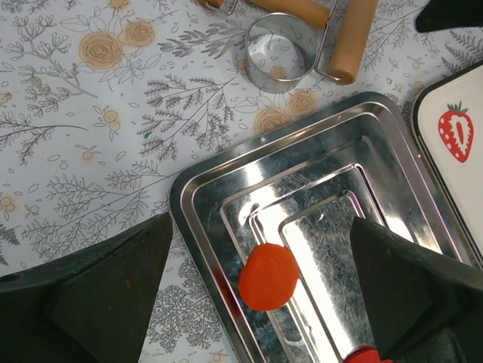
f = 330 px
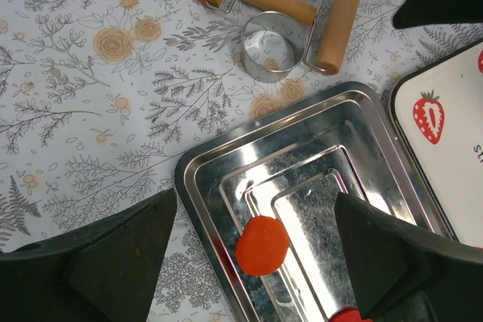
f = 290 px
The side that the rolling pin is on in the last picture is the right.
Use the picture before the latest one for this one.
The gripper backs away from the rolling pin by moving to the left.
